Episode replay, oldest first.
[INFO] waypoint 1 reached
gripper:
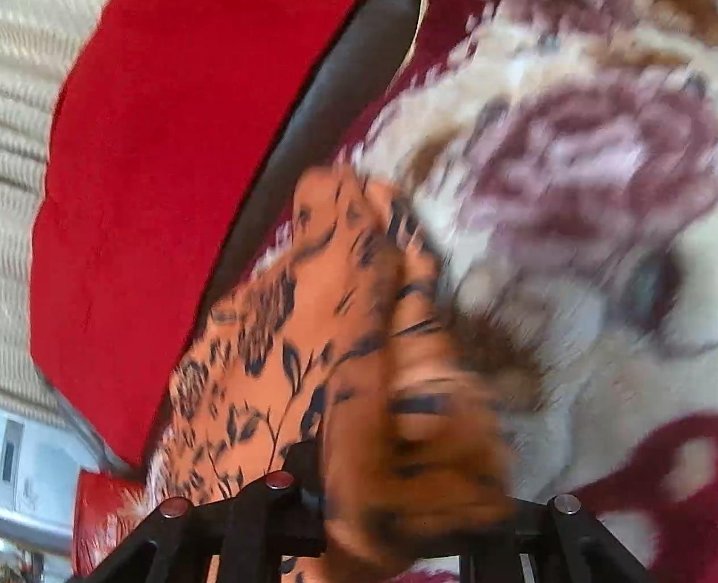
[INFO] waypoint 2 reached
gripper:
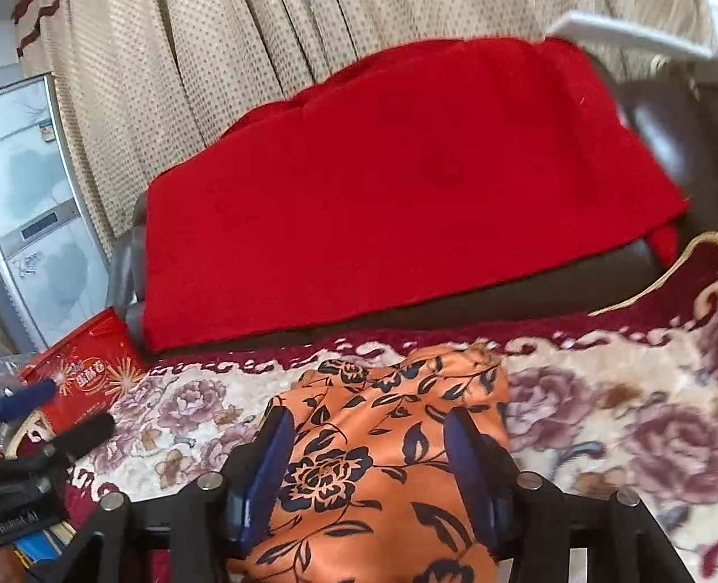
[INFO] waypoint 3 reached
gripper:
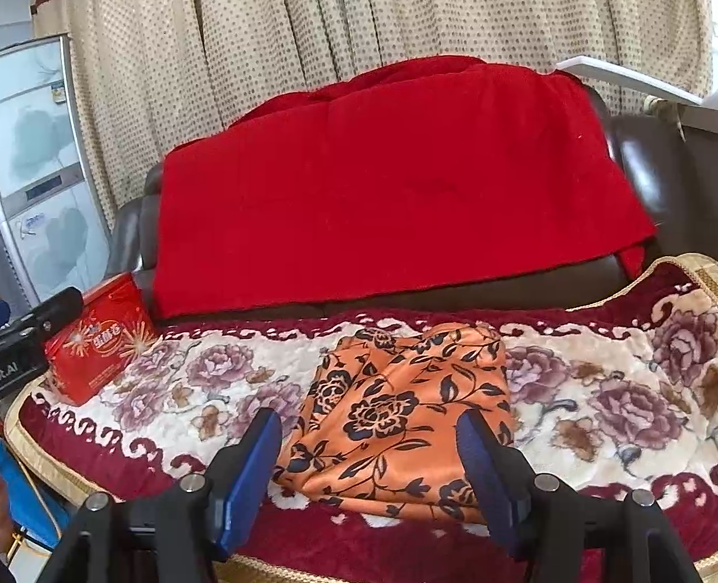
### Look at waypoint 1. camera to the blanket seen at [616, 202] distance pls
Estimated at 0.114 metres.

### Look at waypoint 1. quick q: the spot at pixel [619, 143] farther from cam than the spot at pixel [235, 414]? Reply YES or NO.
NO

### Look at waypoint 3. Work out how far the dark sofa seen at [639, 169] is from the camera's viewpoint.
Depth: 0.596 metres.

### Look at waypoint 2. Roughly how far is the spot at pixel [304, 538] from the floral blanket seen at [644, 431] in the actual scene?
Somewhere around 0.313 metres.

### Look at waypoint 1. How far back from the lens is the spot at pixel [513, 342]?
The camera is 0.129 metres from the spot at pixel [513, 342].

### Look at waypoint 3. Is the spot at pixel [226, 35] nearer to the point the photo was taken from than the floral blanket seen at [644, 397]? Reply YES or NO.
NO

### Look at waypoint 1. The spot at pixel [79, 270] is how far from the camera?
Looks like 0.544 metres.

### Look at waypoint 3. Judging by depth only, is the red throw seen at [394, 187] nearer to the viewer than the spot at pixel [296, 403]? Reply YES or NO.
NO

